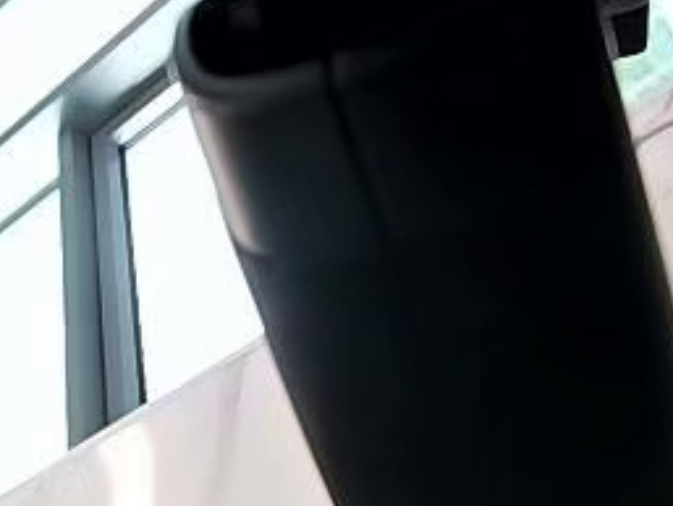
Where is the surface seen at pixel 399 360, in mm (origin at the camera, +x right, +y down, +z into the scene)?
(5, 8, 55)

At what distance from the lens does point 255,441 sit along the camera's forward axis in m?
0.688

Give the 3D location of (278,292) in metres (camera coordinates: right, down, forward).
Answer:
(-0.004, 0.003, 0.060)

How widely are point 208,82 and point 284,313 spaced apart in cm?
1.8

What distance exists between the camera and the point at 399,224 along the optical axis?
0.174 ft

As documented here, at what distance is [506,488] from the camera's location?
5.5 cm

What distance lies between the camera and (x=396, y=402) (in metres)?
0.056

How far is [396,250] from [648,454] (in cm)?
2.4

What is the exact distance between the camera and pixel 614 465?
0.054 m

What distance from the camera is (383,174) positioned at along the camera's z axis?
0.172ft

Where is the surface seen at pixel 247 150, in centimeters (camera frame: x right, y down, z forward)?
(-0.6, -0.7, 5.6)

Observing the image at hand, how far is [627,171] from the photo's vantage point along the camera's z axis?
2.05 inches

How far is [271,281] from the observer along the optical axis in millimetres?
60

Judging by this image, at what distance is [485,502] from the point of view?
0.182ft
